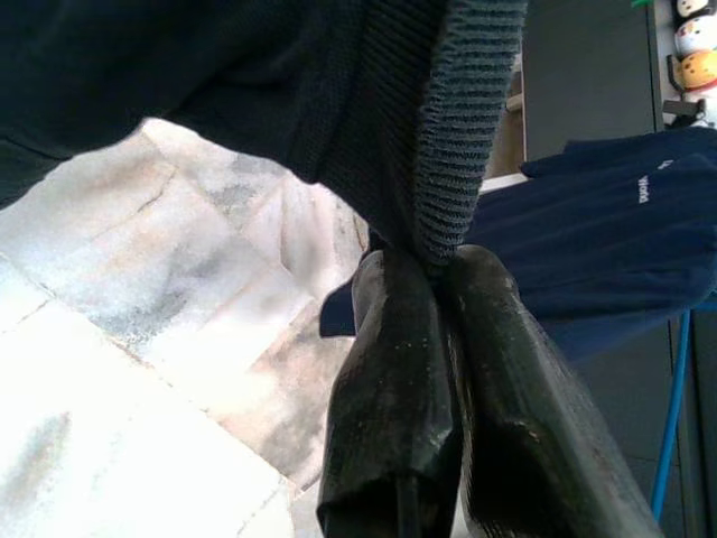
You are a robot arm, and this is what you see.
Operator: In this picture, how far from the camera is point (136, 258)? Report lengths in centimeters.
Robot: ~70.9 centimeters.
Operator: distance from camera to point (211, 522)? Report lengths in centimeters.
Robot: ~75.0 centimeters.
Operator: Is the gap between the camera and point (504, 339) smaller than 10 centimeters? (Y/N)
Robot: Y.
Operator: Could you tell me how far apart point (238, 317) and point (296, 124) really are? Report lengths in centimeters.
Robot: ~76.8 centimeters.
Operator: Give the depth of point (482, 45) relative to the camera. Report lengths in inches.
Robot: ~2.5 inches.
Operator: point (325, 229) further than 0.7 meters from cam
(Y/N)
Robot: Y.
